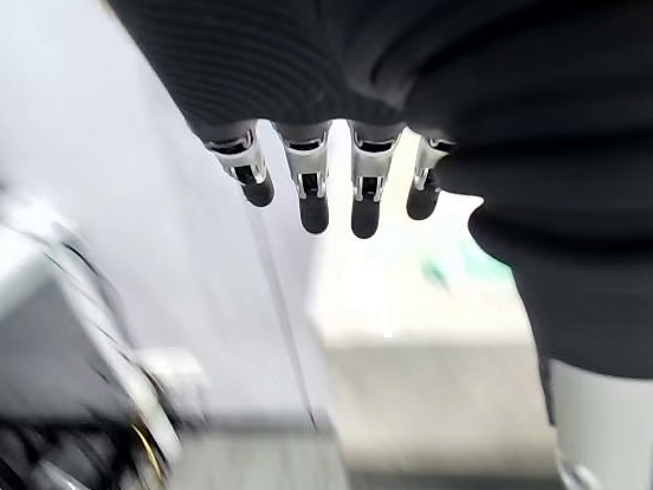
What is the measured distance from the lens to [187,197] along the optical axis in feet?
2.534

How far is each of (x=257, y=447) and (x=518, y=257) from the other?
110.1cm

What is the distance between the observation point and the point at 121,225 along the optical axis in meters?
0.828

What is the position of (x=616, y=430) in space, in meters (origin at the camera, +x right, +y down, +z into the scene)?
(0.076, 0.049, 0.089)

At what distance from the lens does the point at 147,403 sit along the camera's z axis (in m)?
0.960

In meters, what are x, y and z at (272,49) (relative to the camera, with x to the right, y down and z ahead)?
(-0.008, -0.031, 0.063)

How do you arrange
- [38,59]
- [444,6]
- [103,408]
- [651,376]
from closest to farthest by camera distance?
1. [444,6]
2. [651,376]
3. [38,59]
4. [103,408]

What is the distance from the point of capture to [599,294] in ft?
0.212

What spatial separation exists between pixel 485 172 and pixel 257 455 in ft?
3.631

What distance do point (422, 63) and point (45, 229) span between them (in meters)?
0.908

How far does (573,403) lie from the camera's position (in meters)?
0.093

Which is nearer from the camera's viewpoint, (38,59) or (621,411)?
(621,411)

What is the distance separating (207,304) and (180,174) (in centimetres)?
29.3

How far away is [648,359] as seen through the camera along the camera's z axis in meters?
0.071

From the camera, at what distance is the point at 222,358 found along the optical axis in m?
0.909

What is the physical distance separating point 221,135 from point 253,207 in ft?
2.165

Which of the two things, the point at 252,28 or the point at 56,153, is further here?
the point at 56,153

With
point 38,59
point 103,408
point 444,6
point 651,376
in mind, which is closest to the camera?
point 444,6

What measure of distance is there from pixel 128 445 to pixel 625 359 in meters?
1.230

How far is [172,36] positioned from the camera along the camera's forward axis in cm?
6.3

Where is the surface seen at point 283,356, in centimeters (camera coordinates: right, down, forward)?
(-10.3, 26.8, 87.2)

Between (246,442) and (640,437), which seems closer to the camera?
(640,437)

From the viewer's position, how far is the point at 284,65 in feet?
0.219
